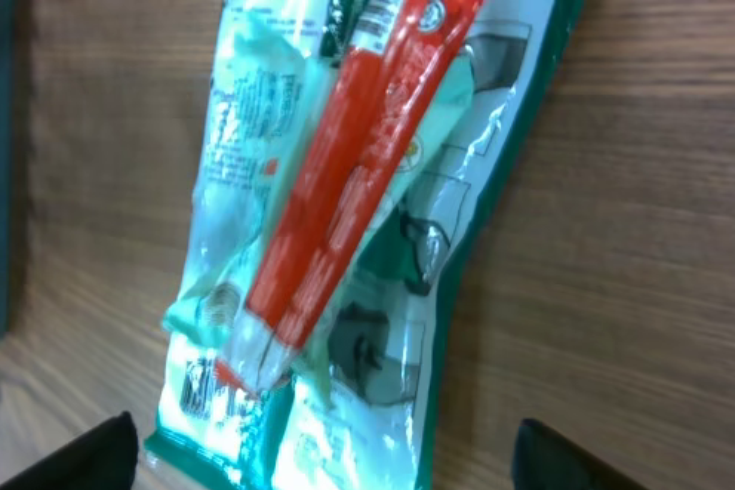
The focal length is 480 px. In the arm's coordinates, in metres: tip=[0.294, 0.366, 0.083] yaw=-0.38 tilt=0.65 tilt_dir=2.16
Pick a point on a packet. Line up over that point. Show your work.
Packet: pixel (314, 464)
Going straight down, the gripper lands at: (452, 352)
Offset right in the image ≈ -0.054 m
Offset up in the image ≈ -0.054 m
Image right, in the arm's axes = (cos(yaw), sin(yaw)) = (cos(-0.38), sin(-0.38)) = (0.929, -0.371)
Image up, in the arm's axes = (-sin(yaw), cos(yaw)) = (0.371, 0.929)
Move = offset right × image right + offset up × image up = -0.054 × (0.929, -0.371) + (-0.054) × (0.371, 0.929) = (-0.070, -0.030) m
New position = tip + move = (0.294, 0.366) + (-0.070, -0.030) = (0.224, 0.336) m
Distance to move = √((-0.070)² + (-0.030)²) = 0.076 m
Lined up already (within 0.02 m)? 0.076 ≥ 0.02, so no
